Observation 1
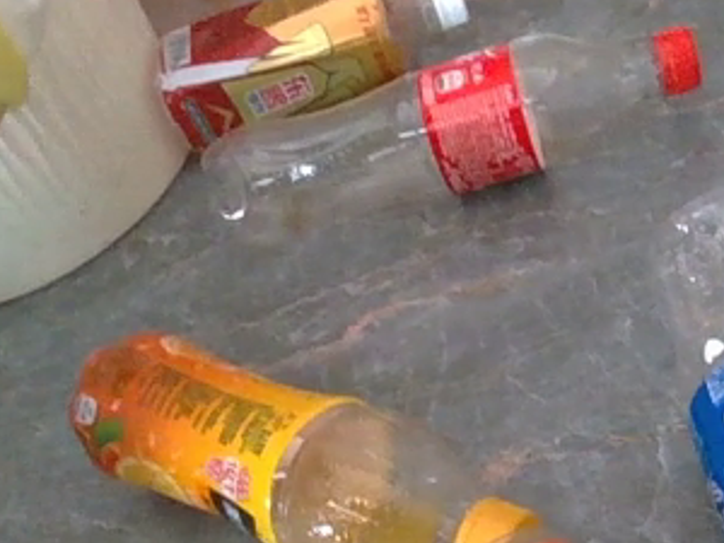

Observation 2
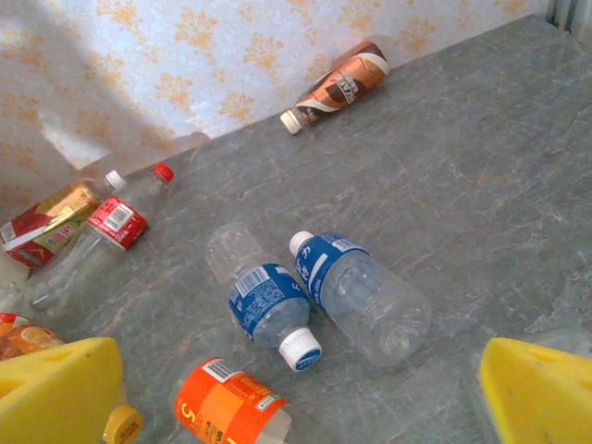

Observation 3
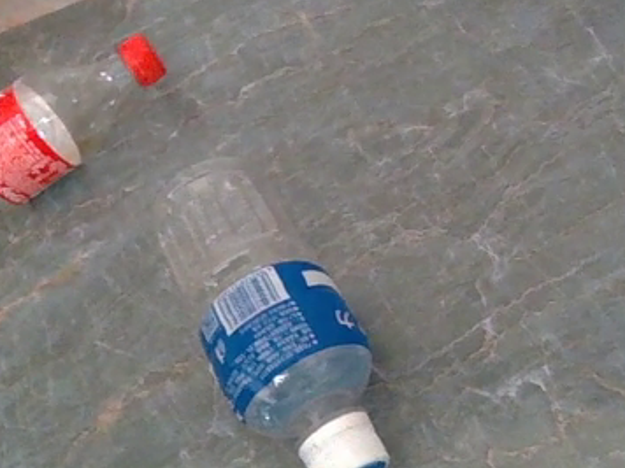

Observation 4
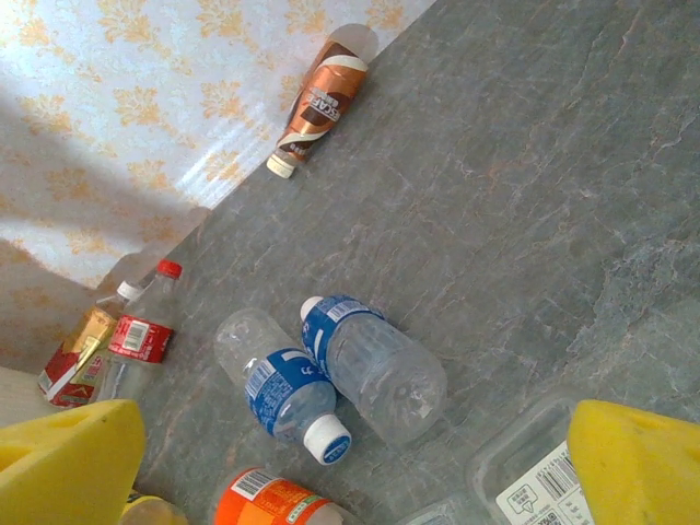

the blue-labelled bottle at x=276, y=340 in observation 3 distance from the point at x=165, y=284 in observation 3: 13.2 cm
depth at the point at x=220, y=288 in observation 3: 29.1 cm
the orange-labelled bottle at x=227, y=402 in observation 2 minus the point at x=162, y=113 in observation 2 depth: -29.0 cm
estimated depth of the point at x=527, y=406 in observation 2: 7.6 cm
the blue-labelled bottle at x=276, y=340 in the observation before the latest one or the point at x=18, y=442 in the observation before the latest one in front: The blue-labelled bottle at x=276, y=340 in the observation before the latest one
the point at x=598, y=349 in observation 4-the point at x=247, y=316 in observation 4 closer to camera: The point at x=598, y=349 in observation 4
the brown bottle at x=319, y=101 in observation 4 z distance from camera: 48.6 cm
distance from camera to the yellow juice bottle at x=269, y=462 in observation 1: 32.0 cm
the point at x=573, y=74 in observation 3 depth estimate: 35.4 cm
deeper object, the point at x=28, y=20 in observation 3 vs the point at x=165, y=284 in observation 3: The point at x=28, y=20 in observation 3
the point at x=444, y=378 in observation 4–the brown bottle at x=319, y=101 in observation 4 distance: 34.6 cm
